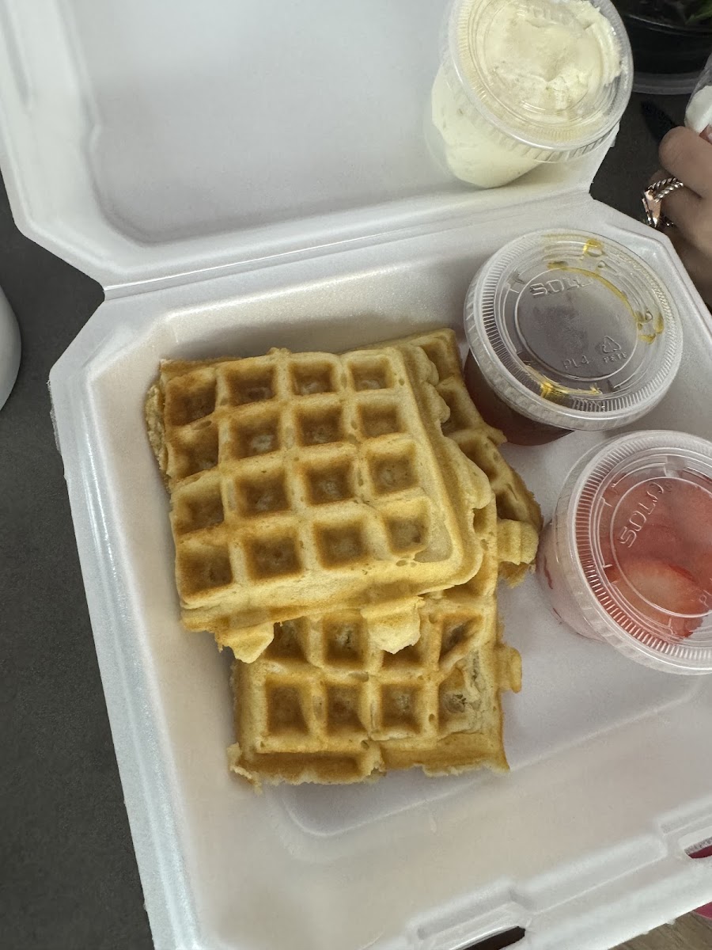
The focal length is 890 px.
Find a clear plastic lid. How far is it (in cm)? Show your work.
Pixel: (573, 329)
Endpoints: (475, 279), (670, 381)
Span in pixels = √((670 - 475)² + (381 - 279)²) = 220 px
Real span ≈ 8.0 cm
Depth = focal length · real span / span in pixels = 890 · 8.0 / 220 = 32.4 cm
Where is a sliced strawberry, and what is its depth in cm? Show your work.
Pixel: (664, 585)
Endpoints: (626, 565), (703, 607)
Span in pixels = √((703 - 626)² + (607 - 565)²) = 88 px
Real span ≈ 2.9 cm
Depth = focal length · real span / span in pixels = 890 · 2.9 / 88 = 29.3 cm
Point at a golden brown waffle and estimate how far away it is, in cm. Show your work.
Pixel: (312, 489)
Endpoints: (166, 478), (485, 500)
Span in pixels = √((485 - 166)² + (500 - 478)²) = 320 px
Real span ≈ 10.5 cm
Depth = focal length · real span / span in pixels = 890 · 10.5 / 320 = 29.2 cm
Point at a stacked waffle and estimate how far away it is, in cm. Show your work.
Pixel: (347, 554)
Endpoints: (283, 352), (408, 766)
Span in pixels = √((408 - 283)² + (766 - 352)²) = 432 px
Real span ≈ 14.5 cm
Depth = focal length · real span / span in pixels = 890 · 14.5 / 432 = 29.9 cm
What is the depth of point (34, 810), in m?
0.365
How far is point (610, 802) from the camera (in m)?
0.303
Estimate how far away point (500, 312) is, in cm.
32.0
